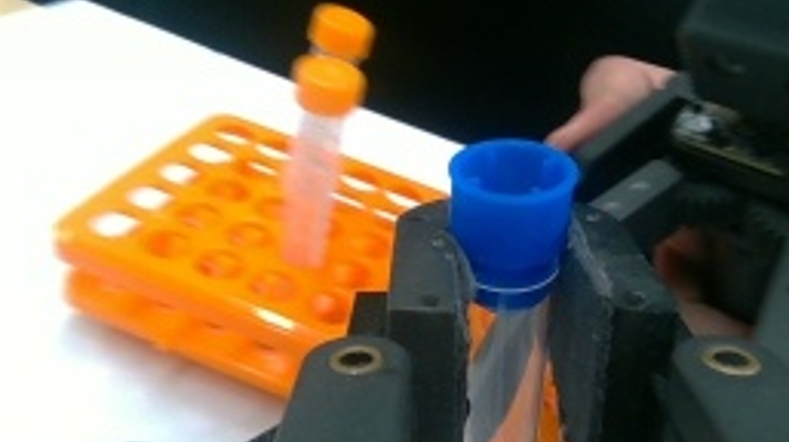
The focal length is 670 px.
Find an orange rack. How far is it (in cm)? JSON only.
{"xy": [182, 277], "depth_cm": 24.2}
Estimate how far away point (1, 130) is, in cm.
36.5
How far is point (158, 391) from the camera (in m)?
0.257
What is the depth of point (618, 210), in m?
0.164
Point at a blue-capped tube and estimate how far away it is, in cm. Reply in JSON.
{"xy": [511, 176], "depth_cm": 10.8}
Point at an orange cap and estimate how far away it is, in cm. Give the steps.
Location: (330, 81)
Edge pixels: (296, 85), (363, 85)
Size in pixels = 363 − 296 = 67 px
True size ≈ 2.1 cm
Depth = focal length × true size ÷ size in pixels = 670 × 2.1 ÷ 67 = 21.0 cm
